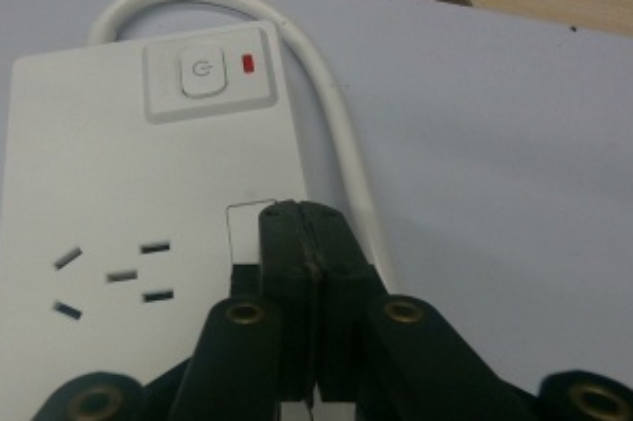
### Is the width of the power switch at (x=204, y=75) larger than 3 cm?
No.

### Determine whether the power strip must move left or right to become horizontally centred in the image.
Right.

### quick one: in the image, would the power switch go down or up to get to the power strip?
Down.

